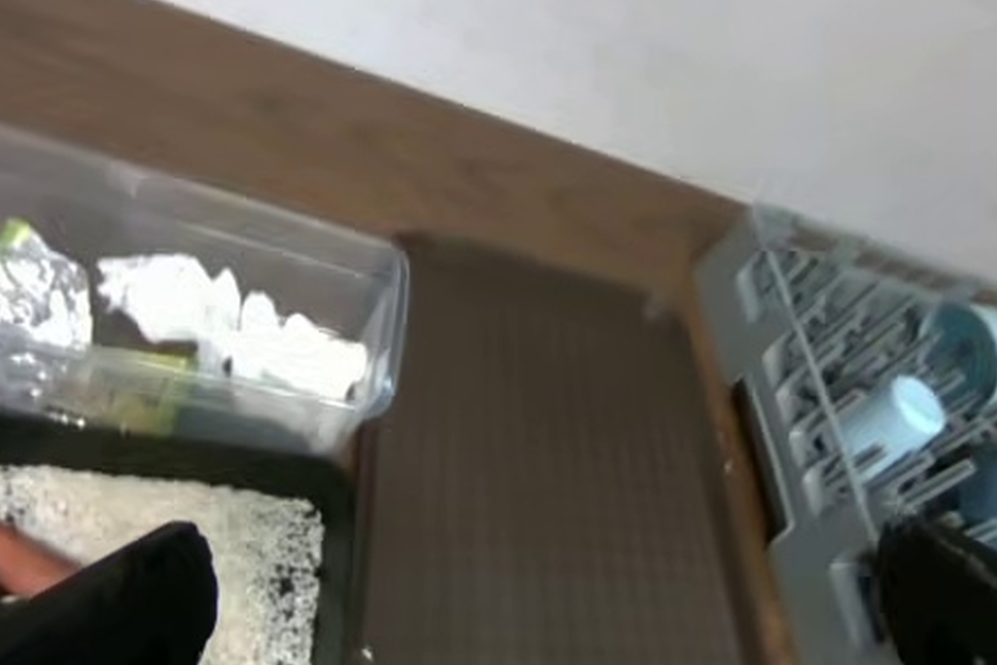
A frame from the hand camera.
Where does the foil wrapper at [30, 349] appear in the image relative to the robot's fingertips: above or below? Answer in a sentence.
In the image, the foil wrapper at [30, 349] is above the robot's fingertips.
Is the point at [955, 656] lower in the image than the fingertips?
Yes.
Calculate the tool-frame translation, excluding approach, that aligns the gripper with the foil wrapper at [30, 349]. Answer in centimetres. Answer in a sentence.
Move 24.8 centimeters to the left and 10.6 centimeters down.
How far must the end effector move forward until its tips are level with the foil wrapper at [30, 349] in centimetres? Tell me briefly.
The foil wrapper at [30, 349]: 23.5 centimeters.
